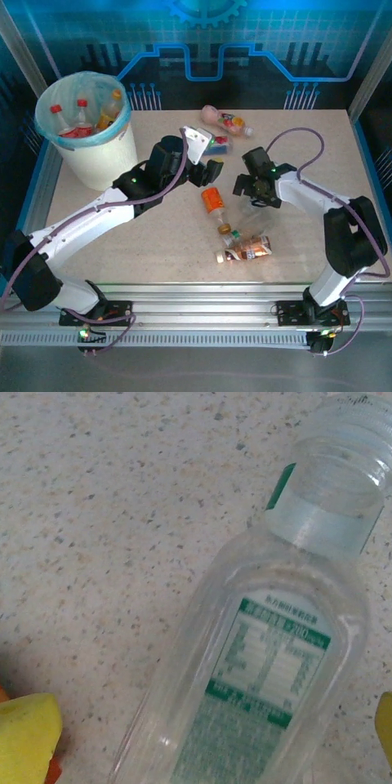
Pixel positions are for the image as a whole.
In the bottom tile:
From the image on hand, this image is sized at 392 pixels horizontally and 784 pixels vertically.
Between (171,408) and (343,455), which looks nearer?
(343,455)

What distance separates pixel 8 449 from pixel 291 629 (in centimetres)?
17.1

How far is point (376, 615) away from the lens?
141mm

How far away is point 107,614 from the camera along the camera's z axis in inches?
6.55

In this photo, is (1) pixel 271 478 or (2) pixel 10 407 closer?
(1) pixel 271 478

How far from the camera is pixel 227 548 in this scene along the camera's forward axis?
0.501 ft

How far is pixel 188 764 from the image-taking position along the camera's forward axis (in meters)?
0.094

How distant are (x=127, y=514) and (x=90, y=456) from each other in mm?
35

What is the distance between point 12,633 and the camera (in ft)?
0.582

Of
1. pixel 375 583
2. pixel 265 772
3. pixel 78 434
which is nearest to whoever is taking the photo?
pixel 265 772

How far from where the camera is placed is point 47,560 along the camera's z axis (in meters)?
0.171

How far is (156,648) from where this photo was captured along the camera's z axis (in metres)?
0.162

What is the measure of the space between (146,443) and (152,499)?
0.027m

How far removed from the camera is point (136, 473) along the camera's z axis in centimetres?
15.9

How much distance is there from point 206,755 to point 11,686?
5.33 inches

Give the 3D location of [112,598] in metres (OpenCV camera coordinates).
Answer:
(-0.042, 0.005, 0.165)

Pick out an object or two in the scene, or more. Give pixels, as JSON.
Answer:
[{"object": "clear green-labelled bottle", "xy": [277, 662]}]

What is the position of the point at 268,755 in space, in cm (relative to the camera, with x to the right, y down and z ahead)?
(2.1, 5.0, 9.2)
